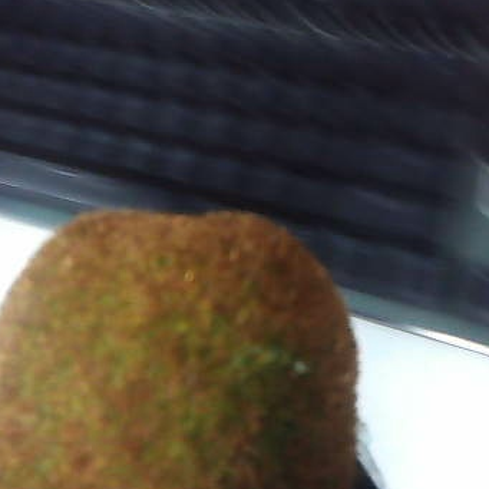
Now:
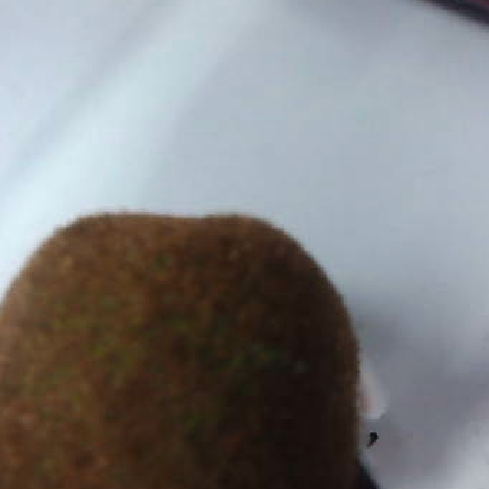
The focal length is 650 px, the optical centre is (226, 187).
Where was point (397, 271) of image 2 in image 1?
hidden
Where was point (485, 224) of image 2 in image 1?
hidden
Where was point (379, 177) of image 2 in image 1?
hidden
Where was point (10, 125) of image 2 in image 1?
out of view
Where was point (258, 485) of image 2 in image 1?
on the gripper
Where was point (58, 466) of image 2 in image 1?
on the gripper
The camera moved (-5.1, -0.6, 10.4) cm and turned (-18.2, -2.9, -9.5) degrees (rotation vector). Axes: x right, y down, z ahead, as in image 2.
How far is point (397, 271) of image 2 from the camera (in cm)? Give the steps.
In image 1: hidden, so can't triangulate
Estimated depth ~ 17.3 cm
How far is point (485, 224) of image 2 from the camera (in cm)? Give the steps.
In image 1: hidden, so can't triangulate
Estimated depth ~ 17.0 cm
